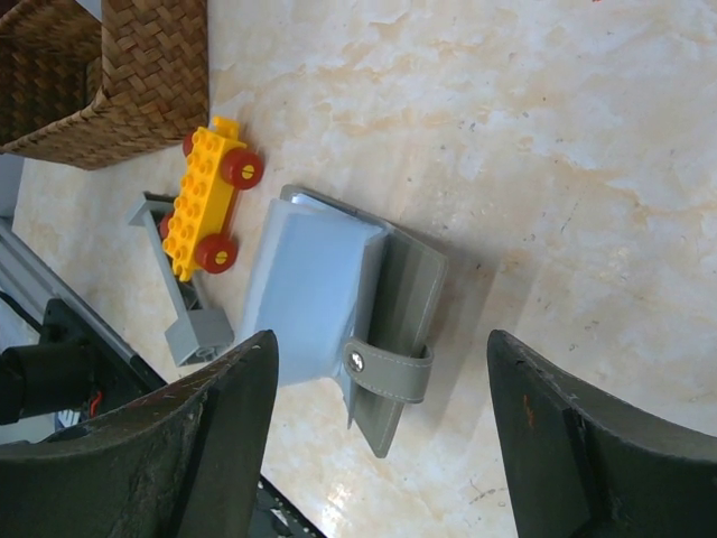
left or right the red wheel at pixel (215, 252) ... left
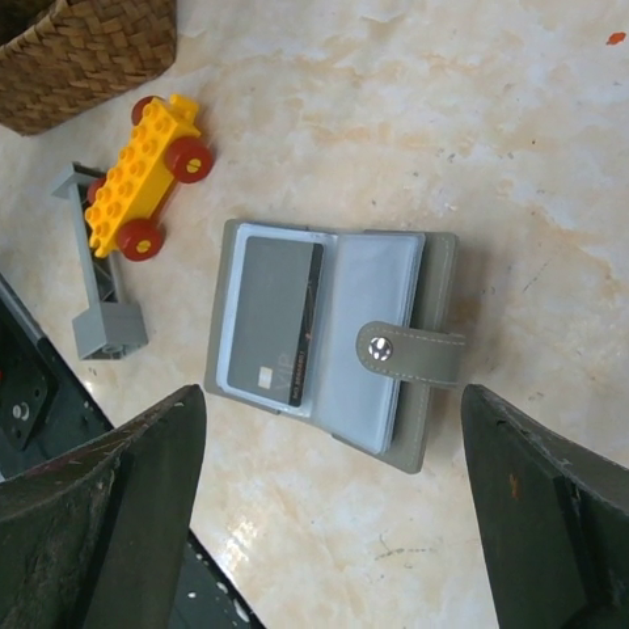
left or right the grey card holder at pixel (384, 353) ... right
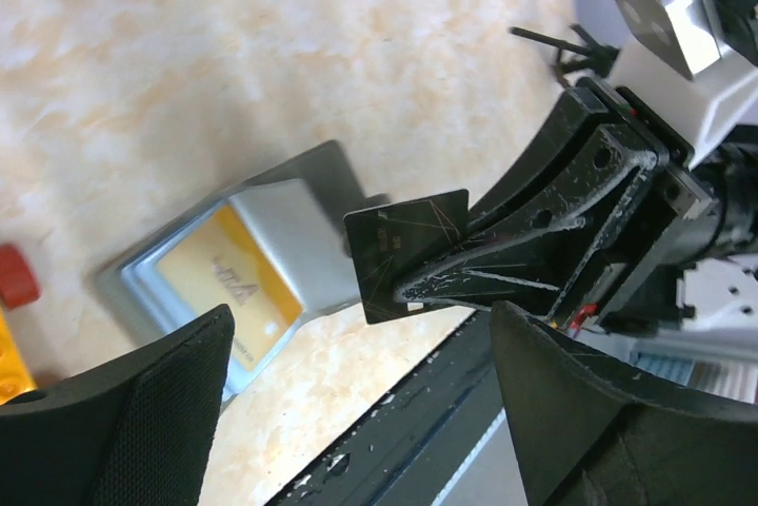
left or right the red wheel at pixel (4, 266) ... left
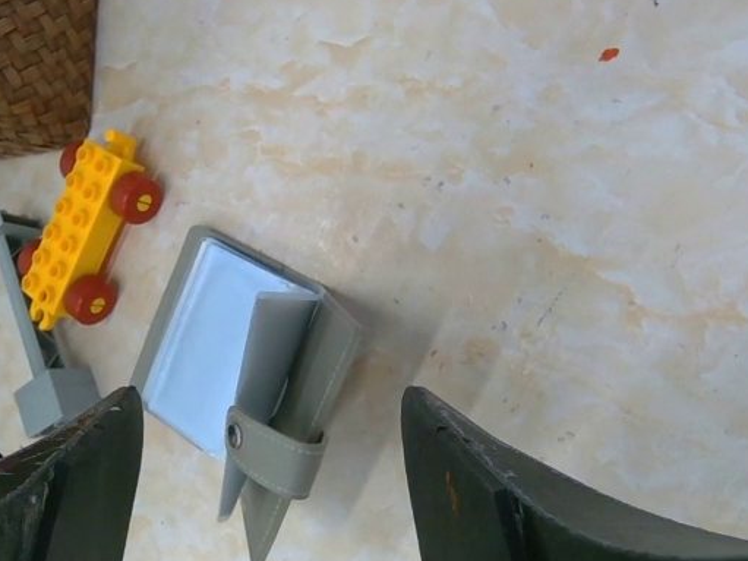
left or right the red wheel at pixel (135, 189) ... left
